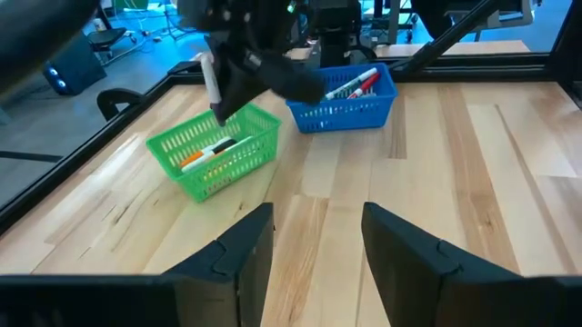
### To find the green bin at column 173, row 145 in a copy of this photo flipped top-to-bottom, should you look on the left or right?
left

### Would the centre of the photo get closer to the green bin at column 173, row 145 if the green bin at column 173, row 145 were nudged slightly rightward?
yes

